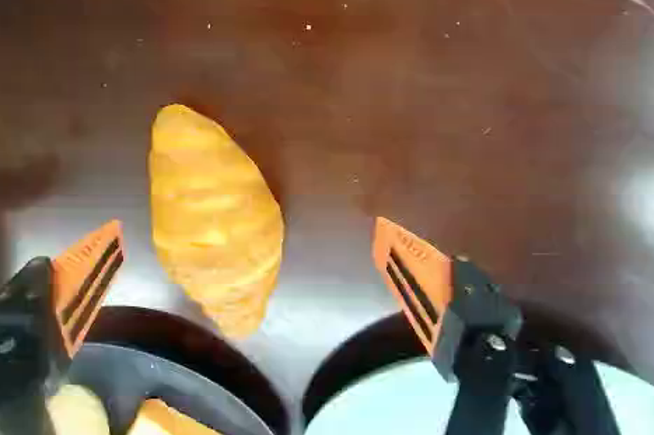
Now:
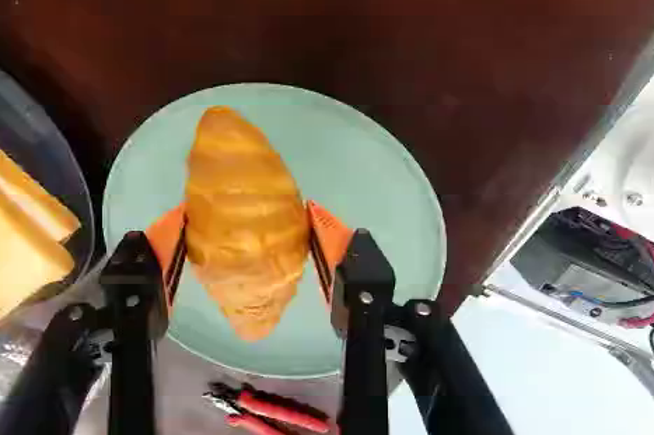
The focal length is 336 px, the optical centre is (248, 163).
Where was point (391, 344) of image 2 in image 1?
on the gripper
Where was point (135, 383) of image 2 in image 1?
on the gripper
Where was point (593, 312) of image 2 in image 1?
out of view
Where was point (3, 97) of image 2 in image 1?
[171, 369]
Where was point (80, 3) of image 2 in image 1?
hidden
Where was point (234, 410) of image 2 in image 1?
out of view
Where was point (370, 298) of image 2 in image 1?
on the gripper
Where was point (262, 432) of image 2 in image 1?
out of view
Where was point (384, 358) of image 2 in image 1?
on the gripper
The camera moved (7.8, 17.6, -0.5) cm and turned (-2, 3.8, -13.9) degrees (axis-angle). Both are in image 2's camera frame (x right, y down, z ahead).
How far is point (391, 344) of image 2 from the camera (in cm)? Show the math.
Match in image 1: it moves with the camera, so can't triangulate
Depth ≈ 11.4 cm
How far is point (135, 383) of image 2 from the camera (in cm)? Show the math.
Match in image 1: it moves with the camera, so can't triangulate
Depth ≈ 9.7 cm
